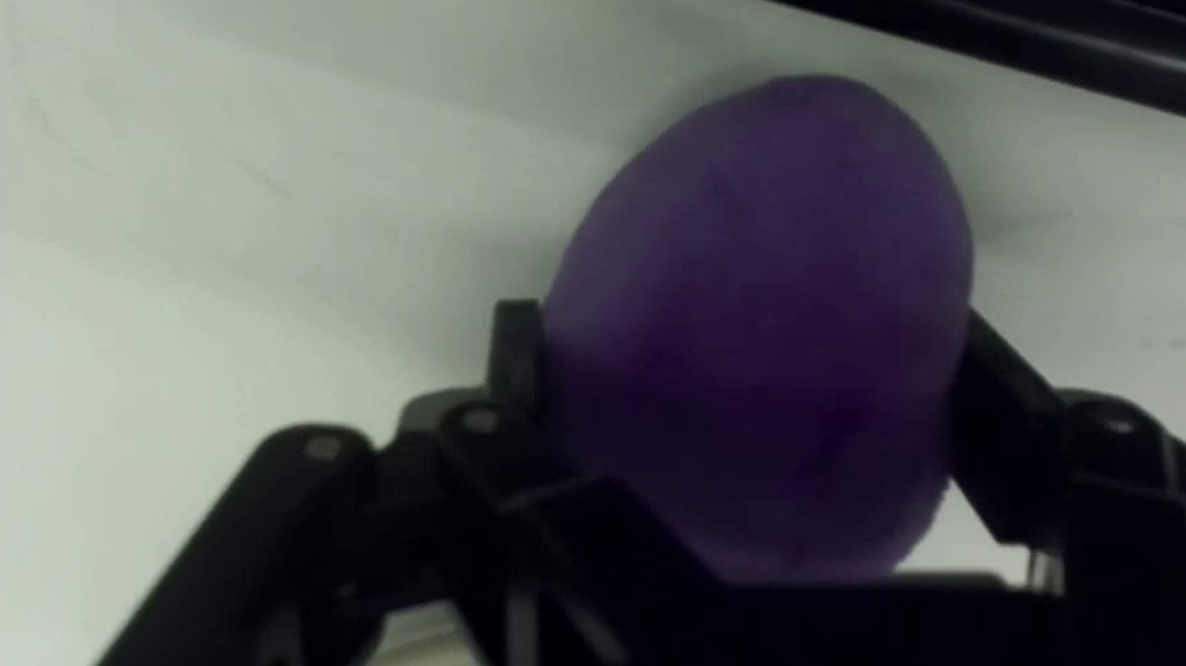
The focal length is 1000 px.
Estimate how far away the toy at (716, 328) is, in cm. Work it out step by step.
True size: about 6.1 cm
Edges: (547, 328), (964, 328)
Size in the image = 964 - 547 = 417 px
Depth = focal length * true size / size in the image = 1000 * 6.1 / 417 = 14.6 cm
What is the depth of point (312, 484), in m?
0.108
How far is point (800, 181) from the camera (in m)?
0.147
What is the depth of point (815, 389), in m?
0.139
